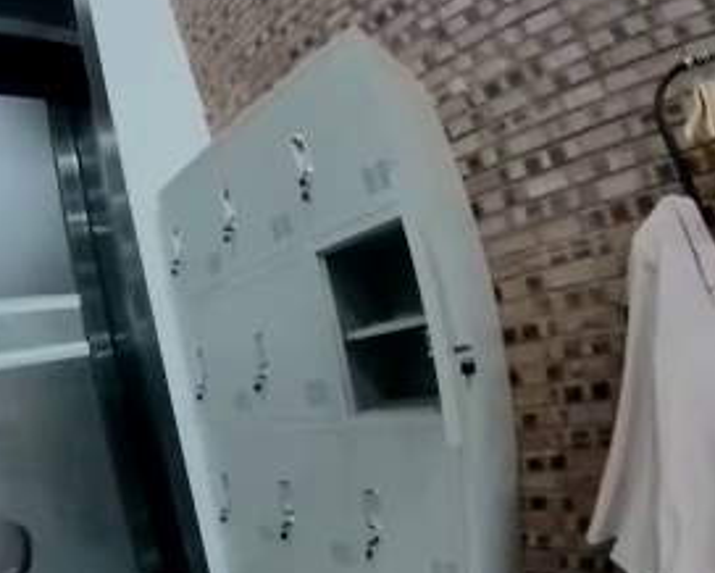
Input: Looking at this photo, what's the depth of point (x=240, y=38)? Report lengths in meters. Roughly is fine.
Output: 1.74 meters.
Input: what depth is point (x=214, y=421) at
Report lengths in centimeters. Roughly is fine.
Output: 122 centimeters.
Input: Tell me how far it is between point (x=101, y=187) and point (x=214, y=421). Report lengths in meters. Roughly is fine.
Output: 0.99 meters.
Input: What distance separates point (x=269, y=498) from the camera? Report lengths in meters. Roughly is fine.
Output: 1.09 meters.
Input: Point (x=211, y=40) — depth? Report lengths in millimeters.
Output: 1841 millimeters.
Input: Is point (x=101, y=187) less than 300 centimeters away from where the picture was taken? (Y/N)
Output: Y.
